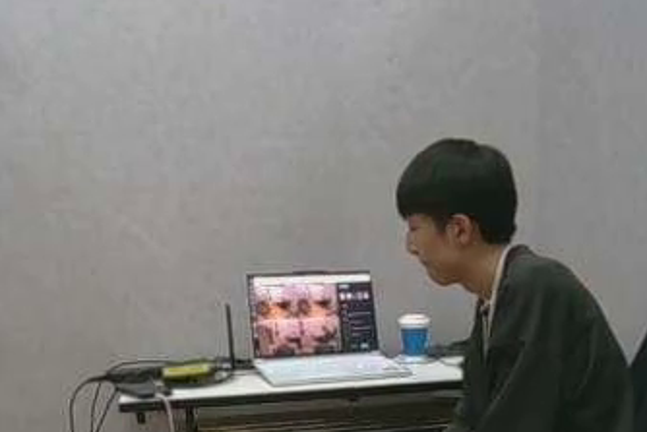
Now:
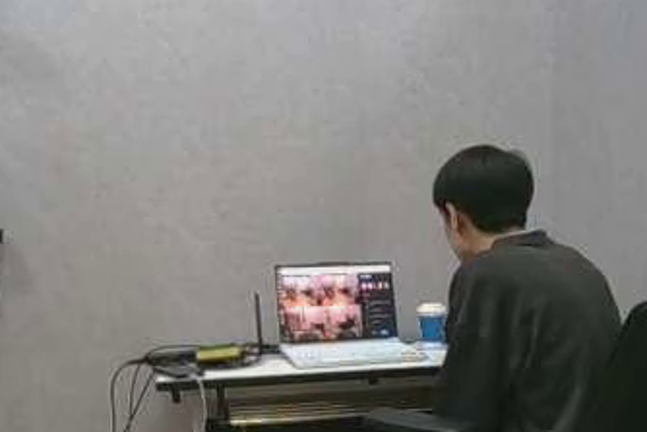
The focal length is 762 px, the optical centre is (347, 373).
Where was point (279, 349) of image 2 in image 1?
[253, 365]
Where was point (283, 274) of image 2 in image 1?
[256, 284]
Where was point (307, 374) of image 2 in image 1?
[283, 393]
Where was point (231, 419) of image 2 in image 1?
out of view
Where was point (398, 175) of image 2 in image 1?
[377, 179]
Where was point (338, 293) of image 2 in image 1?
[314, 304]
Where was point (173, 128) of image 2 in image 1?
[137, 128]
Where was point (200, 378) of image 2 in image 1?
[167, 398]
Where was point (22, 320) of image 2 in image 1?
out of view
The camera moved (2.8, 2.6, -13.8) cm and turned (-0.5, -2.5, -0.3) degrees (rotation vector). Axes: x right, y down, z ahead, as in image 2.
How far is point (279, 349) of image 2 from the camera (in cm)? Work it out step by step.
In image 1: (253, 365)
Lens distortion: small
Without the rotation = (253, 365) rotated by (0.5, 2.5, 0.3) degrees = (287, 358)
Parallax in y = 358 - 349 = 9 px, too small to triangulate
Depth: about 213.4 cm
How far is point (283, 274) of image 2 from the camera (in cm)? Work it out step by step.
In image 1: (256, 284)
Lens distortion: small
Without the rotation = (256, 284) rotated by (0.5, 2.5, 0.3) degrees = (290, 277)
Parallax in x = 290 - 283 = 7 px, too small to triangulate
Depth: about 214.4 cm
